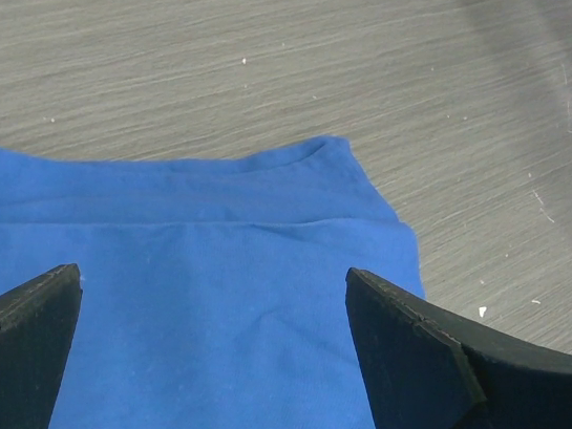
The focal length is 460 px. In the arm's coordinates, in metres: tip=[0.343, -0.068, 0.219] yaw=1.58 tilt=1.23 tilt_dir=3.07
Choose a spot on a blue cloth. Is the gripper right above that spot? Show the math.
Blue cloth: pixel (214, 244)
Where the gripper would land: (166, 325)
Gap right in the picture ≈ 0.025 m
Gap up in the picture ≈ 0.048 m
Picture right, in the arm's axes = (cos(yaw), sin(yaw)) = (cos(1.58), sin(1.58)) = (-0.009, 1.000)
Picture up, in the arm's axes = (-sin(yaw), cos(yaw)) = (-1.000, -0.009)
Move = gap right * picture right + gap up * picture up = 0.025 * (-0.009, 1.000) + 0.048 * (-1.000, -0.009) = (-0.048, 0.025) m
Target = tip + move = (0.343, -0.068) + (-0.048, 0.025) = (0.295, -0.043) m
Length of the move = sqrt((-0.048)^2 + 0.025^2) = 0.054 m
Lined up (within 0.02 m)? 0.054 >= 0.02, so no
